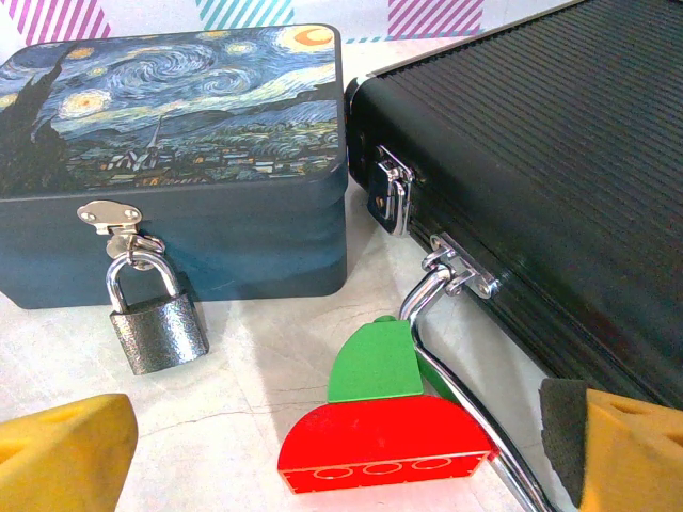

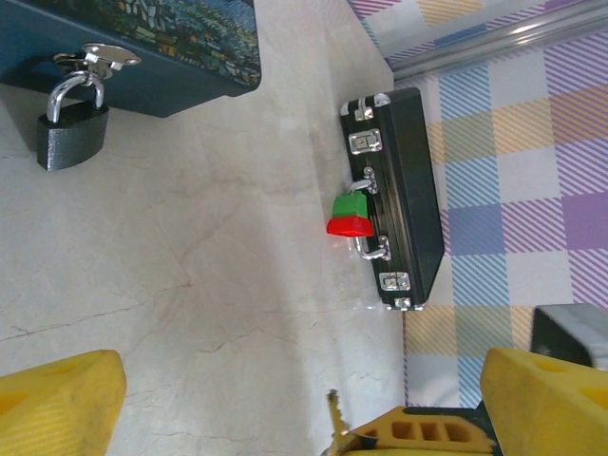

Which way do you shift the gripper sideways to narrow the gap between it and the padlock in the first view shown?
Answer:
left
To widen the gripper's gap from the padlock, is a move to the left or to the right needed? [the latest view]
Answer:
right
